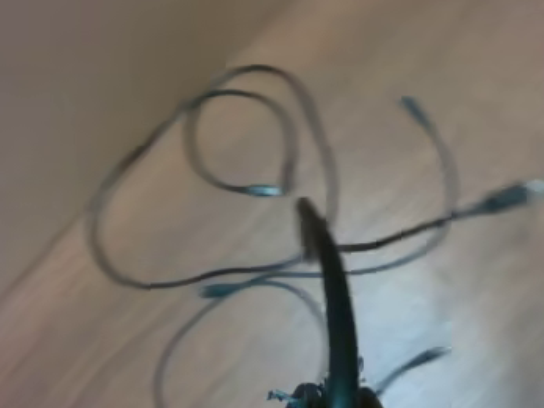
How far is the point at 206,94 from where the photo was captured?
1.991 feet

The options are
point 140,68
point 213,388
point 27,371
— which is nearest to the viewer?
point 213,388

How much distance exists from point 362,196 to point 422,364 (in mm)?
171

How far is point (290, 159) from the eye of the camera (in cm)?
54.5

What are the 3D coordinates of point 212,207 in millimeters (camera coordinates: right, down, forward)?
(-61, 5, 564)

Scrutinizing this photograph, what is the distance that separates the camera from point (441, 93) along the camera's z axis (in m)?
0.504

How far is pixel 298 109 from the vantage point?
558 millimetres

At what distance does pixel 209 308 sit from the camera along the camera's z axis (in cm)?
53.4

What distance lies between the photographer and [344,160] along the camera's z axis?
0.523m

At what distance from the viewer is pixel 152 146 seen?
614 mm

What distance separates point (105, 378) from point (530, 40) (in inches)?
22.05

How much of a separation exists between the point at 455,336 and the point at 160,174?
1.194 feet

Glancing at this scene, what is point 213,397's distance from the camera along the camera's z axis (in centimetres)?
50.6

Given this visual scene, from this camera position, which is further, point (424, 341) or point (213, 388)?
point (213, 388)

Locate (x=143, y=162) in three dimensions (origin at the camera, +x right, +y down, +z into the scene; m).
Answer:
(-0.144, -0.047, 0.613)

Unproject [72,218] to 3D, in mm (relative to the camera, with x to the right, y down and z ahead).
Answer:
(-225, 18, 624)

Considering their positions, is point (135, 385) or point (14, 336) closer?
point (135, 385)

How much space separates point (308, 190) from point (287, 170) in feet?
0.110

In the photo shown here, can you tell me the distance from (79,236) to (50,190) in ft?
0.214

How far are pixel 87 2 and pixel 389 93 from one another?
0.290 meters

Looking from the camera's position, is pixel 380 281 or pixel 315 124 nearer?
pixel 380 281

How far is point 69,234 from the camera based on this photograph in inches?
24.54

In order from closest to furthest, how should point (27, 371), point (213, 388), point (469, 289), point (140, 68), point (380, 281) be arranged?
point (469, 289) → point (380, 281) → point (213, 388) → point (140, 68) → point (27, 371)
